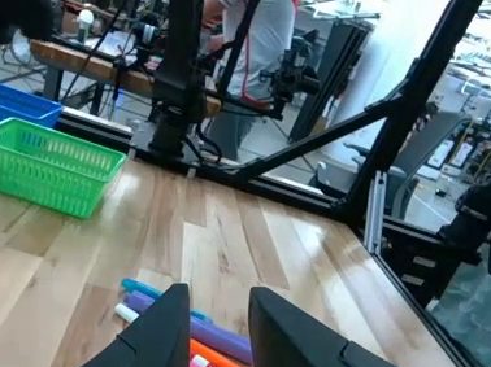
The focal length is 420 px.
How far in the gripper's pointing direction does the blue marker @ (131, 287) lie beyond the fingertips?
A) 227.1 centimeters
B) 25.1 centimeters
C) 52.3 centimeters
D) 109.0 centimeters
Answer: B) 25.1 centimeters
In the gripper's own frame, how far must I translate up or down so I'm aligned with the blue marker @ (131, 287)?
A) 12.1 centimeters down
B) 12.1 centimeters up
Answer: A) 12.1 centimeters down
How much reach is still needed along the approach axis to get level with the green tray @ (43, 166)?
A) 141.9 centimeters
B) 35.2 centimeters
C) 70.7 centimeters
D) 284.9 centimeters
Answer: B) 35.2 centimeters
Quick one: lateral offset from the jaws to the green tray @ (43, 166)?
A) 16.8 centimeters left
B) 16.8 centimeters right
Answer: A) 16.8 centimeters left
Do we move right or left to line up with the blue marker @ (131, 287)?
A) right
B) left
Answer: B) left
